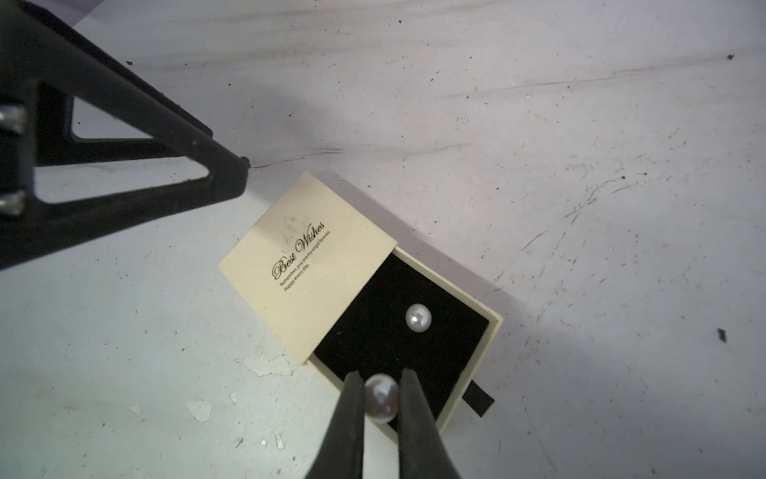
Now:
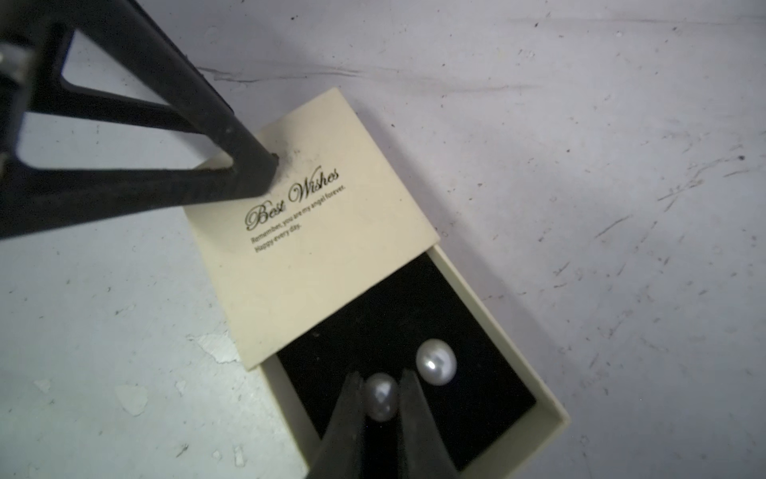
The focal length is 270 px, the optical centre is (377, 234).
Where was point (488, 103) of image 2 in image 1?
[437, 160]
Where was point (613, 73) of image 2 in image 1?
[527, 126]
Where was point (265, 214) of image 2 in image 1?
[284, 266]
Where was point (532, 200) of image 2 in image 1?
[474, 229]
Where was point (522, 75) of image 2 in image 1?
[460, 136]
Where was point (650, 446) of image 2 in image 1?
[572, 396]
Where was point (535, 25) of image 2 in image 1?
[467, 97]
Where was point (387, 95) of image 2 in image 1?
[363, 165]
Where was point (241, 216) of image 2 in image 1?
[269, 272]
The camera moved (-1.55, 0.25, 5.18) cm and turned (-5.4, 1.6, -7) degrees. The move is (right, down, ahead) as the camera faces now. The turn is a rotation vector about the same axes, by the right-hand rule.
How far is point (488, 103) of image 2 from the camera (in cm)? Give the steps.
Match in image 1: (437, 160)
Lens distortion: small, but non-square pixels can throw off triangulation
Estimated depth ≈ 15.5 cm
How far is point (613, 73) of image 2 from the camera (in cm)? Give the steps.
Match in image 1: (527, 126)
Lens distortion: small, but non-square pixels can throw off triangulation
Estimated depth ≈ 15.7 cm
